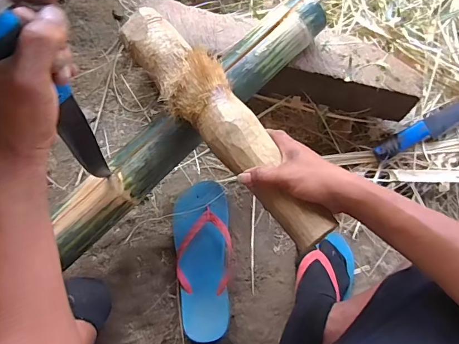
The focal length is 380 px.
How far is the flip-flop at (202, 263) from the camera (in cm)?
69.1
